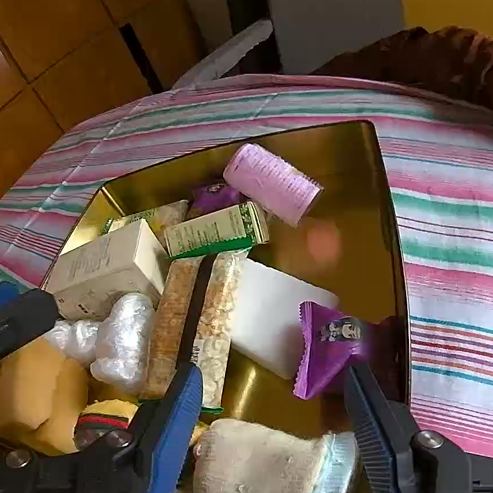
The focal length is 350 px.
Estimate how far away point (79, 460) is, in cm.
6.5
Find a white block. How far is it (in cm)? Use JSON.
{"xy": [274, 323], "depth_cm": 20.4}
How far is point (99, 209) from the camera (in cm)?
32.6
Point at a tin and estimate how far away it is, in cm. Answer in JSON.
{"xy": [389, 220], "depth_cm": 19.1}
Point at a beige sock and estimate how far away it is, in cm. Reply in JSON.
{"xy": [268, 484], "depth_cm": 12.1}
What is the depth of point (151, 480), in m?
0.066
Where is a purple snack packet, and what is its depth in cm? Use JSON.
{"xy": [329, 340], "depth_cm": 16.6}
